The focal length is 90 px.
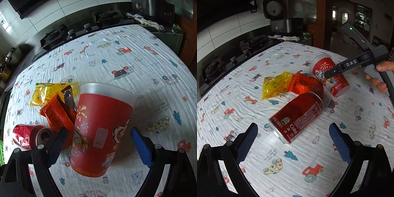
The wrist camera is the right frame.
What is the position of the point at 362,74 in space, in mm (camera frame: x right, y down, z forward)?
(296, -103, 328)

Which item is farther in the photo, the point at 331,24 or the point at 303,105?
the point at 331,24

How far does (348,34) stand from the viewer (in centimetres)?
14.0

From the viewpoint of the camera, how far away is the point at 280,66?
0.375 m

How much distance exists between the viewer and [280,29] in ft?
2.238

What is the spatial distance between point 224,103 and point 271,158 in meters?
0.256

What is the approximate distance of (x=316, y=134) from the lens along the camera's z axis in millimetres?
200

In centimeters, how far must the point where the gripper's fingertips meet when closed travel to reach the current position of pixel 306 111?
4.6

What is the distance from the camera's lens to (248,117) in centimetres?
23.3

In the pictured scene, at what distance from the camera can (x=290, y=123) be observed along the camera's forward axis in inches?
6.10

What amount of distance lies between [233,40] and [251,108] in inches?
35.47

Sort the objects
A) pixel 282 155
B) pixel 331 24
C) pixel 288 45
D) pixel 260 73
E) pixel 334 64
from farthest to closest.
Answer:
pixel 331 24 > pixel 288 45 > pixel 260 73 > pixel 334 64 > pixel 282 155

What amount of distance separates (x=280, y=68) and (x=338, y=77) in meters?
0.234

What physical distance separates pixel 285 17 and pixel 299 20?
1.074 feet

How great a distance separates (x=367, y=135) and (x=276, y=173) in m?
0.239

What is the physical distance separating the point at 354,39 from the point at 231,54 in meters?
1.032

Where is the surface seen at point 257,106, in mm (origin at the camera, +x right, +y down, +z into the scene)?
(-109, 24, 255)

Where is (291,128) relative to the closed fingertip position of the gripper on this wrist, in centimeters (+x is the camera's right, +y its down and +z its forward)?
(-0.3, 1.6, 2.2)

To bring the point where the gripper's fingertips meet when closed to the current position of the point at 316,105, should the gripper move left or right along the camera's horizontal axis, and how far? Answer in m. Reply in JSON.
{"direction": "right", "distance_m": 0.044}

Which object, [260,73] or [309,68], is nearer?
[309,68]

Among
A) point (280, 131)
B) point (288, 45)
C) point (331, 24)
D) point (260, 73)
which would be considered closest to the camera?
point (280, 131)

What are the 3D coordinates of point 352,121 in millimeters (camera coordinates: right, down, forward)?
(153, 62, 211)

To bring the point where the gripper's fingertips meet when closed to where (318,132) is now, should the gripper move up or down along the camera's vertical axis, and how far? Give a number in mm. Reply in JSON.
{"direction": "down", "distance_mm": 45}

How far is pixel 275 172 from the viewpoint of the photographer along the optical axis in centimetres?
14.9

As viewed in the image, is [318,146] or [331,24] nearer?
[318,146]

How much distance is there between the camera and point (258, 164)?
0.518ft

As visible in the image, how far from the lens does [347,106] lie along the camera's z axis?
0.240m
